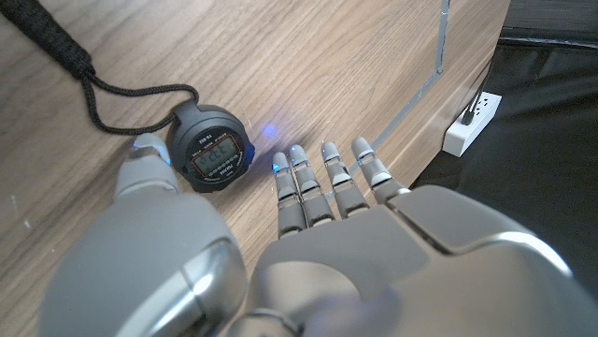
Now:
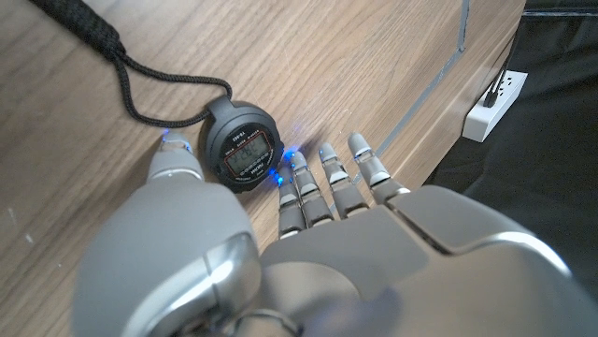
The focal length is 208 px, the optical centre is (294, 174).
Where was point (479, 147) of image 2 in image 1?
[457, 161]
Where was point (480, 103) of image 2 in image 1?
[459, 120]
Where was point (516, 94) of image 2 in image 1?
[491, 114]
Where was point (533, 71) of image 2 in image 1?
[506, 94]
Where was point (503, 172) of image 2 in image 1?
[477, 186]
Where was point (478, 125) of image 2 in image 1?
[456, 141]
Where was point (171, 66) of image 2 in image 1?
[167, 78]
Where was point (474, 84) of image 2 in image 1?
[453, 102]
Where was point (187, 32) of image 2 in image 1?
[183, 49]
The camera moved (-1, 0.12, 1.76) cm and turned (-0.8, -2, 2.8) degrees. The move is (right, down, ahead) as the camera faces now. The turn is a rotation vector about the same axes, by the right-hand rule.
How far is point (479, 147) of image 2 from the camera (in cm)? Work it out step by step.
Same point in image 1: (457, 161)
Lens distortion: small
With the camera's turn undone = (457, 161) rotated by (0.8, 2, -2.8) degrees = (468, 149)
Shift in x = 468 - 479 = -11 px
Pixels from centre = 468 - 294 = 174 px
Depth = (focal length · move right - pixels from centre · move ahead) / shift = (208 · (-1) - 174 · 1.76) / (-11) = (-208 - 306.24) / (-11) = -514.24 / (-11) = 46.7 cm
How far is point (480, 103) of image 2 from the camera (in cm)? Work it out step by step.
Same point in image 1: (459, 120)
Lens distortion: small, but non-square pixels can throw off triangulation
Estimated depth ≈ 44.9 cm
